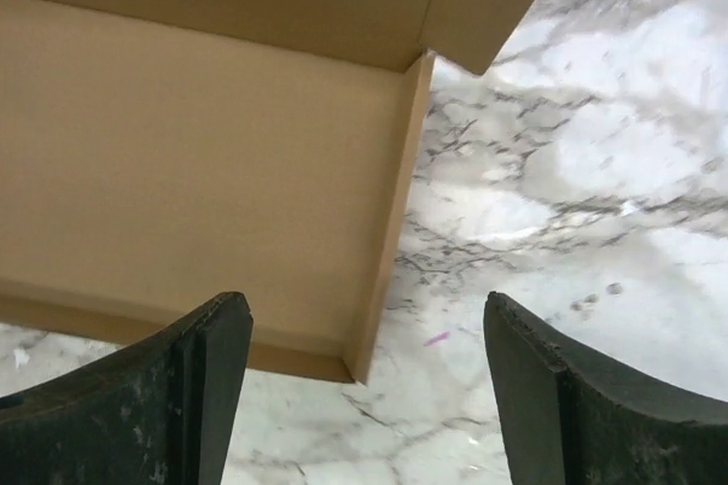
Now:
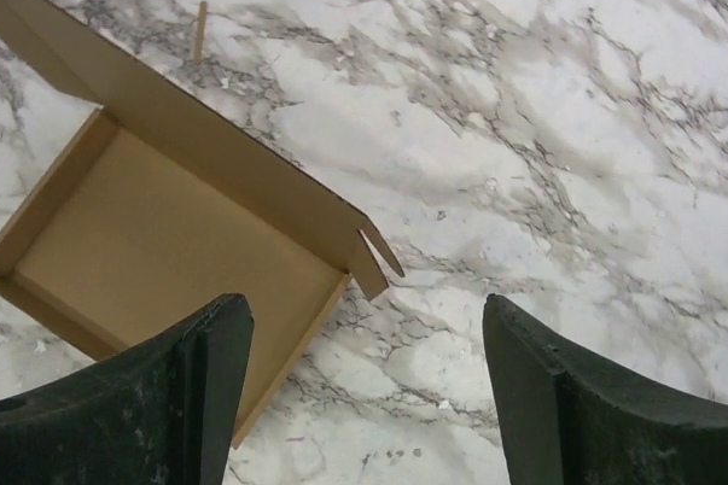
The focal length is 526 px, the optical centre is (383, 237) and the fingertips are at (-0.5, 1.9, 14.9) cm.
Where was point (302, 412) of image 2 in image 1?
[431, 297]
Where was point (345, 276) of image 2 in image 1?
[422, 63]
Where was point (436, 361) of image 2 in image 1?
[592, 151]
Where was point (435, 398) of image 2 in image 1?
[612, 204]
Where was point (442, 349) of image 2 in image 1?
[594, 129]
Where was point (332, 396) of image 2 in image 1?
[465, 259]
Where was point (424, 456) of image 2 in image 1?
[625, 291]
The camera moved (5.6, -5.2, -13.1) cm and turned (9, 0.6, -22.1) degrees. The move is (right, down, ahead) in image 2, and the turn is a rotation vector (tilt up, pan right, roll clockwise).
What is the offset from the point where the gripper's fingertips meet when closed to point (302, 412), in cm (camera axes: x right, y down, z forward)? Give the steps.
Match in image 1: (431, 297)
Lens distortion: small
Corrected for the turn = (431, 297) rotated by (-9, -0.6, 22.1) degrees = (384, 394)
Shift in x = 384 - 302 = 82 px
Pixels from centre = 384 - 383 = 1 px
Depth = (focal length * move right - pixels from centre * move ahead) / shift = (526 * 5.6 - 1 * (-13.1)) / 82 = (2945.6 - (-13.1)) / 82 = 2958.7 / 82 = 36.1 cm
Right of the camera = (x - centre x) * depth / focal length = (302 - 383) * 36.1 / 526 = -5.6 cm
Down from the camera = (y - centre y) * depth / focal length = (412 - 237) * 36.1 / 526 = 12.0 cm
Offset = (right, down, depth) - fingertips = (-5.6, 12.0, 36.1) - (-0.5, 1.9, 14.9) = (-5.1, 10.1, 21.2) cm
Would closing now pinch that exact spot? no
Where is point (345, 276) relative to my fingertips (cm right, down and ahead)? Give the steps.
Match in image 1: (422, 63)
Lens distortion: small
Corrected for the turn = (422, 63) rotated by (-9, -0.6, 22.1) degrees = (460, 174)
Shift in x = 460 - 345 = 115 px
Pixels from centre = 460 - 383 = 77 px
Depth = (focal length * move right - pixels from centre * move ahead) / shift = (526 * 5.6 - 77 * (-13.1)) / 115 = (2945.6 - (-1008.7)) / 115 = 3954.3 / 115 = 34.4 cm
Right of the camera = (x - centre x) * depth / focal length = (345 - 383) * 34.4 / 526 = -2.5 cm
Down from the camera = (y - centre y) * depth / focal length = (276 - 237) * 34.4 / 526 = 2.6 cm
Offset = (right, down, depth) - fingertips = (-2.5, 2.6, 34.4) - (-0.5, 1.9, 14.9) = (-2.0, 0.7, 19.5) cm
Would closing now pinch that exact spot? no
